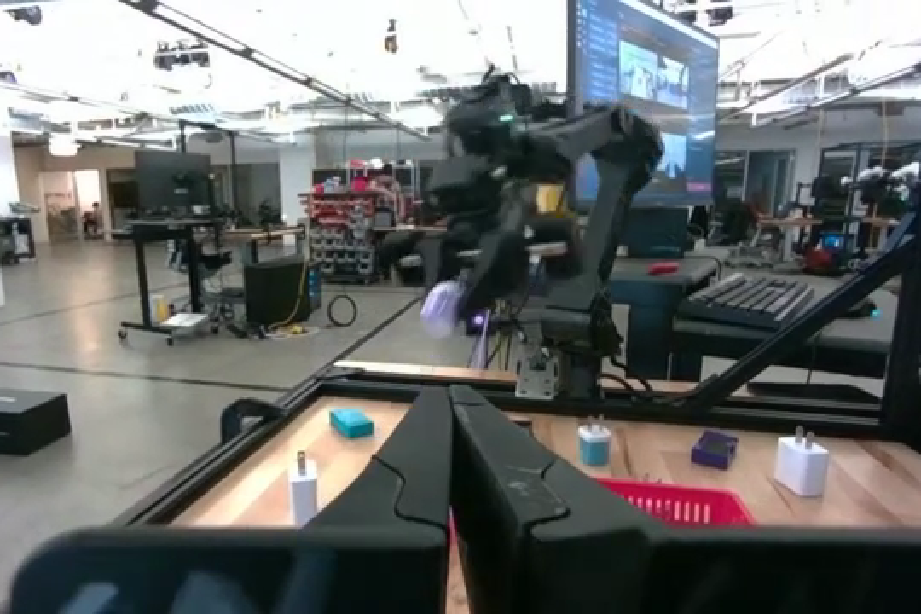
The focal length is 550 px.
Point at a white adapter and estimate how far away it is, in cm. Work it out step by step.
Position in the image: (804, 459)
Edge pixels: (799, 495), (806, 434)
Span in the image = √((806 − 799)² + (495 − 434)²) = 61 px
True span ≈ 6.0 cm
Distance from the camera = focal length × true span / span in the image = 550 × 6.0 / 61 = 54.1 cm
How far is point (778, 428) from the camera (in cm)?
66.0
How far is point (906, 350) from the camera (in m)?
0.61
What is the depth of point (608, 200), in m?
0.74
